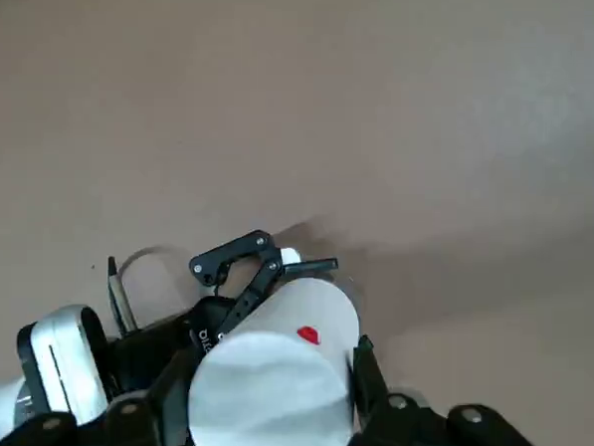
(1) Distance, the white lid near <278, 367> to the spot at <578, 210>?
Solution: Approx. 26.5cm.
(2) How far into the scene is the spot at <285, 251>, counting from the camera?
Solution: Approx. 26.5cm.
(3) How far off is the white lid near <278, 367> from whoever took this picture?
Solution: Approx. 12.4cm.
